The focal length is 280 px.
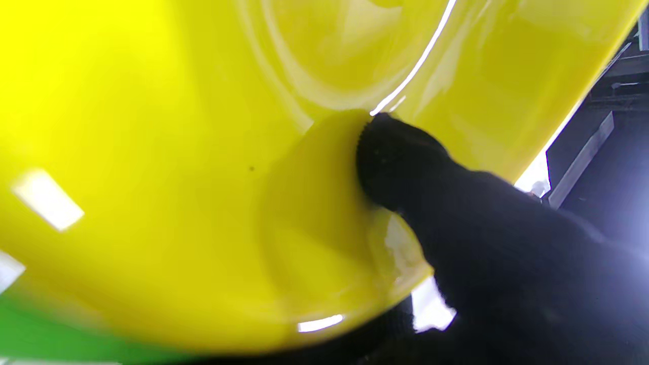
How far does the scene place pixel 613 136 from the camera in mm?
3068

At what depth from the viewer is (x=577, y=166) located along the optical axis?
2958mm

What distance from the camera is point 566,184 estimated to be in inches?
114.11

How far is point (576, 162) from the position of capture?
2.97m
